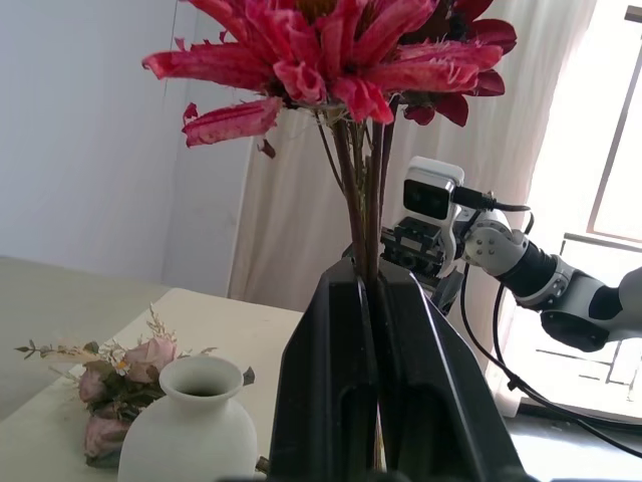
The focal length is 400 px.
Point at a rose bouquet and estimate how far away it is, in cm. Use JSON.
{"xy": [118, 384], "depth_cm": 33.0}
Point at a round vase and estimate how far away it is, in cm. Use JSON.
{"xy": [195, 436], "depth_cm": 21.1}
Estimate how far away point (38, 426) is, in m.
0.347
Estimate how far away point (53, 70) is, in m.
0.834
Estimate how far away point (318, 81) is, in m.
0.072
